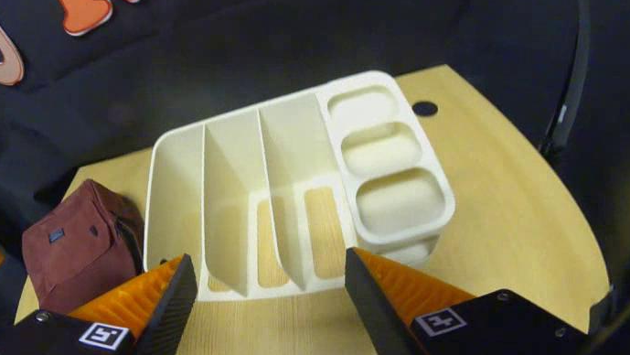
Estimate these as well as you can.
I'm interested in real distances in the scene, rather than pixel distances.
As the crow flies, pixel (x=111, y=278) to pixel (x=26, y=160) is 592mm.
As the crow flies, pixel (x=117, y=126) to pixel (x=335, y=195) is 546mm.
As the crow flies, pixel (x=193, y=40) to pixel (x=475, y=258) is 600mm.
